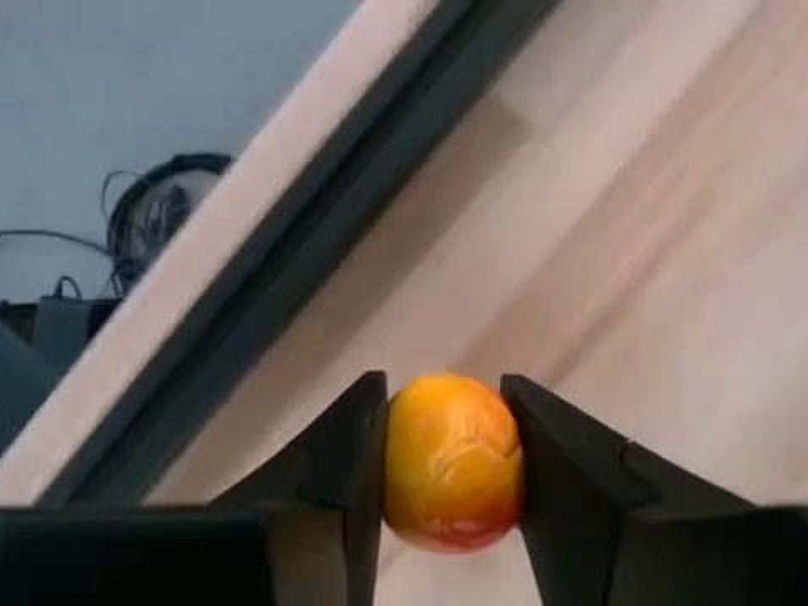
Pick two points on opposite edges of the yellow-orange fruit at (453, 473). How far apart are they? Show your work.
True size ≈ 2.9 cm
Edges: (453, 374), (453, 551)
Size in pixels = 551 − 374 = 177 px
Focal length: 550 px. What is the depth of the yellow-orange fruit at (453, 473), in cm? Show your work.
Distance = focal length × true size / size in pixels = 550 × 2.9 / 177 = 9.0 cm
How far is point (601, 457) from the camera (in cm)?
7.0
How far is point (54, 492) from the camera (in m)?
0.140
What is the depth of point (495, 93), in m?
0.138
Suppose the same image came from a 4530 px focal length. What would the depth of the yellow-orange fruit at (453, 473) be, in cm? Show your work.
Distance = focal length × true size / size in pixels = 4530 × 2.9 / 177 = 74.2 cm
